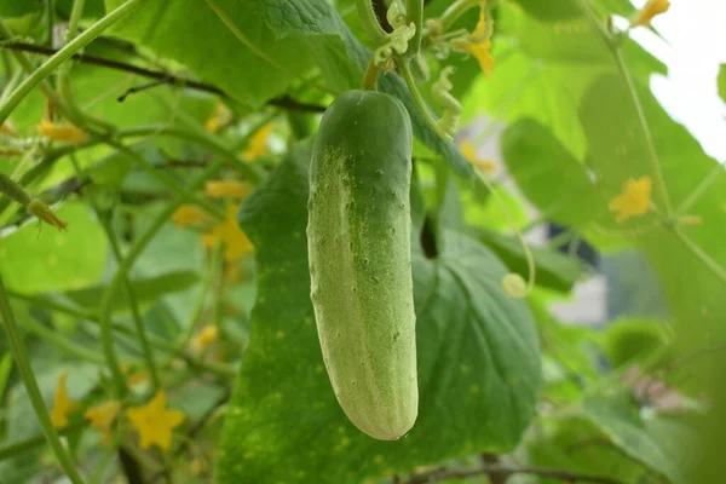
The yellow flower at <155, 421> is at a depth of 66.9 cm.
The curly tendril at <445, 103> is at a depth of 47.1 cm.
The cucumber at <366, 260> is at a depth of 42.7 cm.
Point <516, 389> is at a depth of 60.2 cm.
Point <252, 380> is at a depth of 55.2 cm.
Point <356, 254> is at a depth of 42.7 cm.
